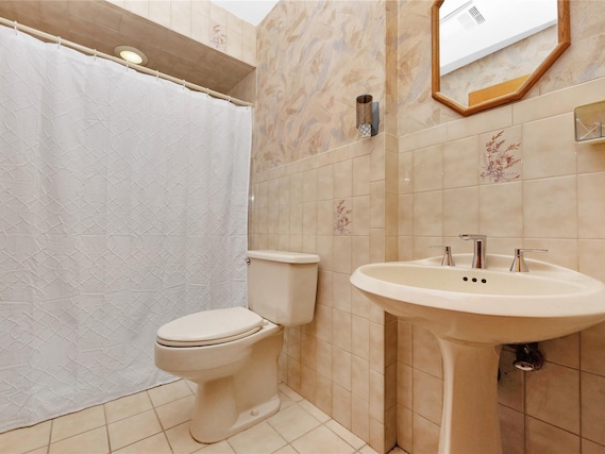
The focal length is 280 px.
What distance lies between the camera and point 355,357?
45.0 inches

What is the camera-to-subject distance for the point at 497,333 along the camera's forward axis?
1.64ft

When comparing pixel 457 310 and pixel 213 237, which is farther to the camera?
pixel 213 237

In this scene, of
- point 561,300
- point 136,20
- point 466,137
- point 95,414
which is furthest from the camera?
point 136,20

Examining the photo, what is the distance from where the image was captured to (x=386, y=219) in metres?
1.07

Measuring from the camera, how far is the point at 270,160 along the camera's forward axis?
1669 mm

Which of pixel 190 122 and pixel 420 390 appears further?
pixel 190 122

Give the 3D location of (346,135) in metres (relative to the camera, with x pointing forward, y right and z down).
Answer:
(1.23, 0.19, -0.40)

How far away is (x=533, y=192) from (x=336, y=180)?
0.67m

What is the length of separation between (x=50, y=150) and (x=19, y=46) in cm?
42

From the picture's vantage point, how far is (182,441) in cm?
108

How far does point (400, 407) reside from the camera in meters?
1.09

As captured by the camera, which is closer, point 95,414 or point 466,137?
point 466,137

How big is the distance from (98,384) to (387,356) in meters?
1.32

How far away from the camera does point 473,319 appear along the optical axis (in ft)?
1.59

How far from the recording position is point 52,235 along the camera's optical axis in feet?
3.81

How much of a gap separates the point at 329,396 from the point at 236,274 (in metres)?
0.81

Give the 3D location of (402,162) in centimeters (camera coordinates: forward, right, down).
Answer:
(112, 39, -26)

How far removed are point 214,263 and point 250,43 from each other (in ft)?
4.69

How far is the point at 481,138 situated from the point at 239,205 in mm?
1232

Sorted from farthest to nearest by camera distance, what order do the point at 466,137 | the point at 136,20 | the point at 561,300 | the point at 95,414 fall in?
the point at 136,20 → the point at 95,414 → the point at 466,137 → the point at 561,300

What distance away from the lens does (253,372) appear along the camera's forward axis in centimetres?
126

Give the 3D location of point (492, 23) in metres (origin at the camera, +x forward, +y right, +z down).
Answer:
(0.91, 0.60, -0.65)
